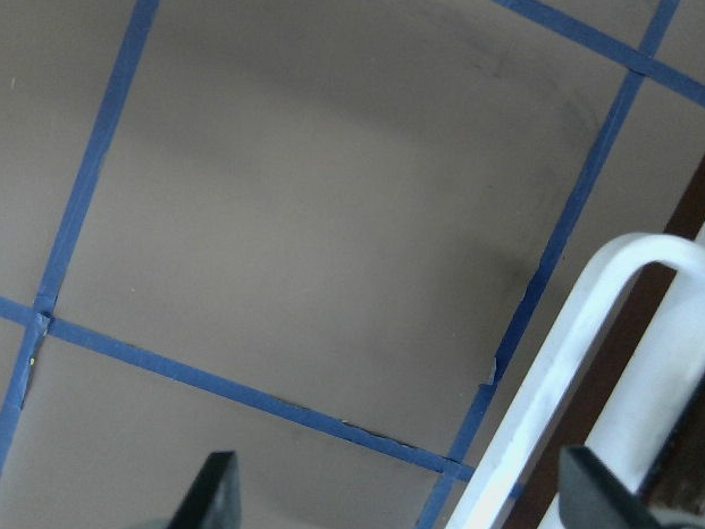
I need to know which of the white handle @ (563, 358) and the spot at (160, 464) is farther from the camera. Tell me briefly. Looks like the spot at (160, 464).
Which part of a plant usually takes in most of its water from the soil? The roots
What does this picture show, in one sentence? It shows a flat, dull surface divided by blue tape lines, with part of a white and dark brown object at the right.
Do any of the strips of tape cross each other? Yes, some of the strips cross.
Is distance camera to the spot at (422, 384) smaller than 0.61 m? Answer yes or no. Yes.
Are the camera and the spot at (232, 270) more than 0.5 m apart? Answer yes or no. No.
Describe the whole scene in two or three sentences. A plain grey-brown surface is marked with strips of blue tape that cross to form a grid. At the right, a curved white bar stands out beside dark brown and white parts of an object that is partly out of view. Dark, blurry gripper tips show at the bottom edge.
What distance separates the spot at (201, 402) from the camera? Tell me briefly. 0.288 m from the camera.
